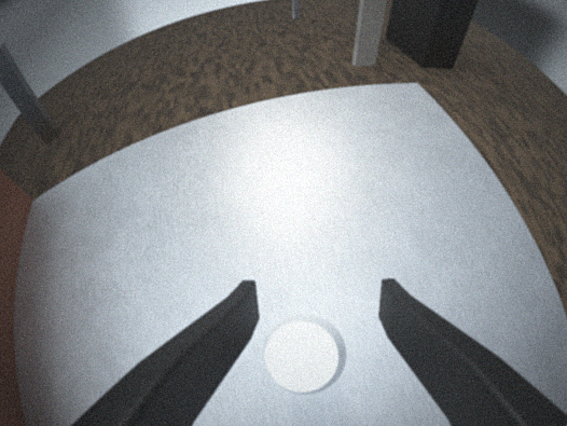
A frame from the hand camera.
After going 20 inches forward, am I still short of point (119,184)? no
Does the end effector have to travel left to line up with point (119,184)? yes
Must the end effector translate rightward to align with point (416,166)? yes
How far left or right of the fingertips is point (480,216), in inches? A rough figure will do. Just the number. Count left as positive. -8
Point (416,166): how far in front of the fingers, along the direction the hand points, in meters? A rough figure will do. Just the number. 0.21
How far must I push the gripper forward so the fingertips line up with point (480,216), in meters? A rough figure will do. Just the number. 0.16
